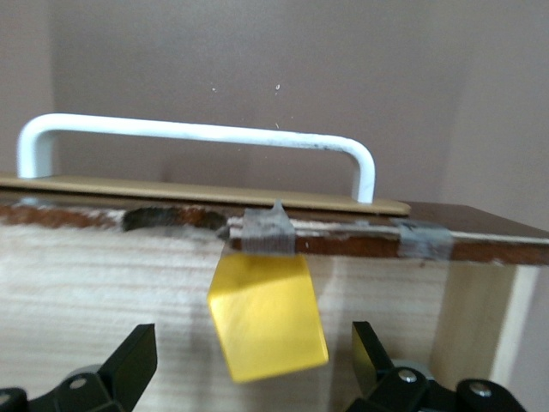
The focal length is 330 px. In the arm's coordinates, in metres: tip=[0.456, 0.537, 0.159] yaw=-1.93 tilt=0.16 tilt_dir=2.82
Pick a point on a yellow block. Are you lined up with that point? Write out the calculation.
Yellow block: pixel (262, 300)
Where the gripper would land: (254, 328)
Offset right in the image ≈ 0.004 m
Offset up in the image ≈ 0.023 m
Image right, in the arm's axes = (cos(yaw), sin(yaw)) = (cos(-1.93), sin(-1.93)) = (-0.352, -0.936)
Image up, in the arm's axes = (-sin(yaw), cos(yaw)) = (0.936, -0.352)
Move = offset right × image right + offset up × image up = 0.004 × (-0.352, -0.936) + 0.023 × (0.936, -0.352) = (0.020, -0.012) m
Target = tip + move = (0.456, 0.537) + (0.020, -0.012) = (0.476, 0.525) m
Distance to move = √(0.020² + (-0.012)²) = 0.023 m
Lined up (within 0.02 m)? 0.023 ≥ 0.02, so no
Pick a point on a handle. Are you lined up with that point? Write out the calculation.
Handle: pixel (35, 146)
Where the gripper would land: (254, 328)
Offset right in the image ≈ -0.098 m
Offset up in the image ≈ 0.089 m
Image right, in the arm's axes = (cos(yaw), sin(yaw)) = (cos(-1.93), sin(-1.93)) = (-0.352, -0.936)
Image up, in the arm's axes = (-sin(yaw), cos(yaw)) = (0.936, -0.352)
Move = offset right × image right + offset up × image up = -0.098 × (-0.352, -0.936) + 0.089 × (0.936, -0.352) = (0.118, 0.060) m
Target = tip + move = (0.456, 0.537) + (0.118, 0.060) = (0.574, 0.597) m
Distance to move = √(0.118² + 0.060²) = 0.132 m
Lined up (within 0.02 m)? 0.132 ≥ 0.02, so no
